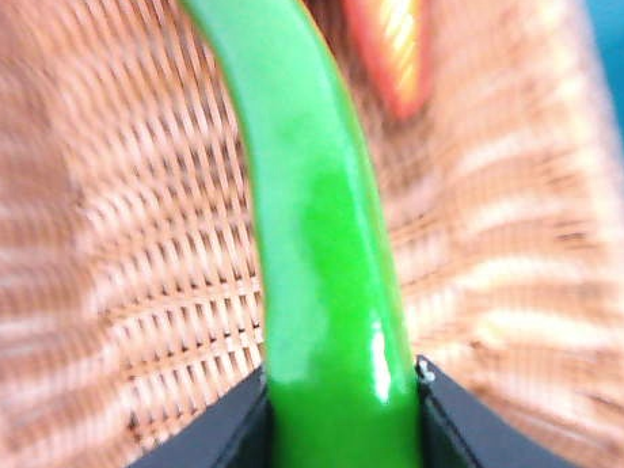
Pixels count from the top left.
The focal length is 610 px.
The estimated distance from point <193, 99> to the glossy green elongated pepper located at <330, 334> is 16.2 cm.
Seen from the camera, the glossy green elongated pepper located at <330, 334> lies at a depth of 9.8 cm.
The actual distance between point <520, 297> and point <178, 354> is close to 12.5 cm.
The depth of point <516, 205> is 20.4 cm.
Between point <569, 459> and point <193, 99>, the one more in the foreground is point <569, 459>.
